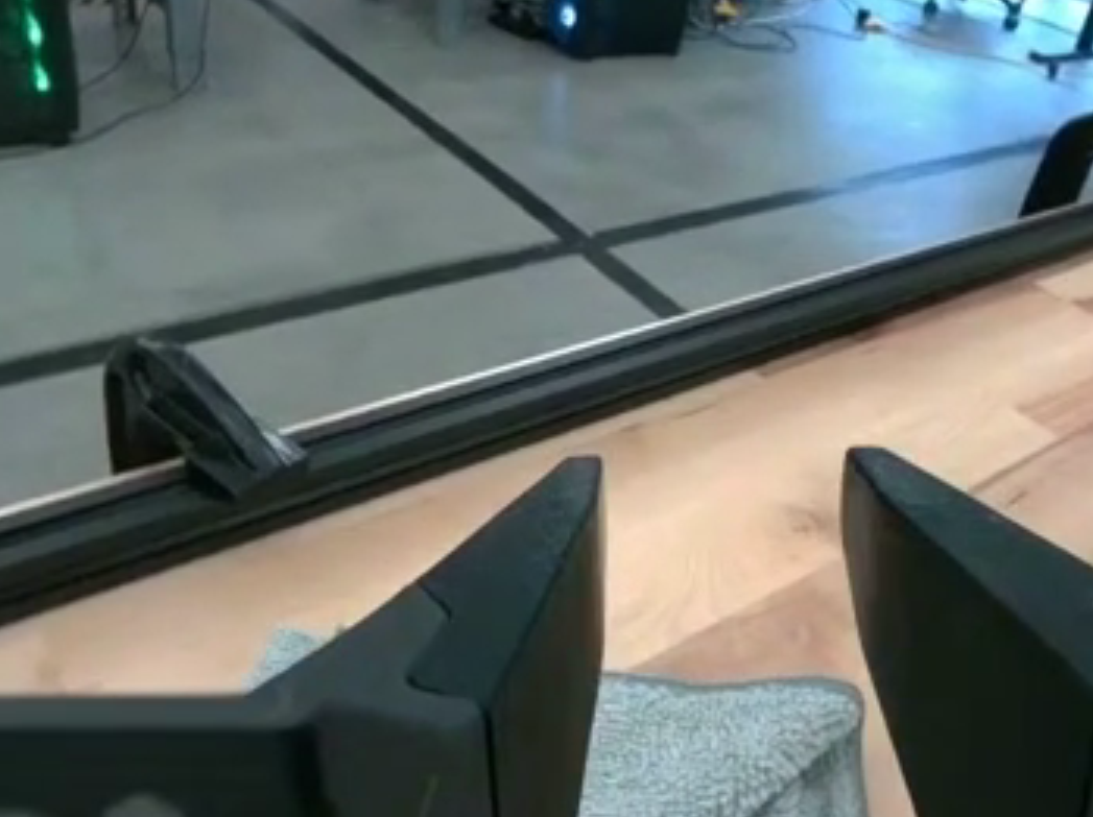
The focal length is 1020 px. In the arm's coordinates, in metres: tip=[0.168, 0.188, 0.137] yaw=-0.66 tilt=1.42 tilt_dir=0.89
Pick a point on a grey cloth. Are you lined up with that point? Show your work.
Grey cloth: pixel (725, 790)
Where the gripper would land, going straight down: below the image
Gap right in the image ≈ 0.033 m
Gap up in the image ≈ 0.062 m
Image right, in the arm's axes = (cos(yaw), sin(yaw)) = (cos(-0.66), sin(-0.66)) = (0.790, -0.613)
Image up, in the arm's axes = (-sin(yaw), cos(yaw)) = (0.613, 0.790)
Move = gap right · image right + gap up · image up = 0.033 · (0.790, -0.613) + 0.062 · (0.613, 0.790) = (0.064, 0.029) m
New position = tip + move = (0.168, 0.188) + (0.064, 0.029) = (0.232, 0.217) m
Distance to move = √(0.064² + 0.029²) = 0.070 m
Lined up (within 0.02 m)? 0.070 ≥ 0.02, so no
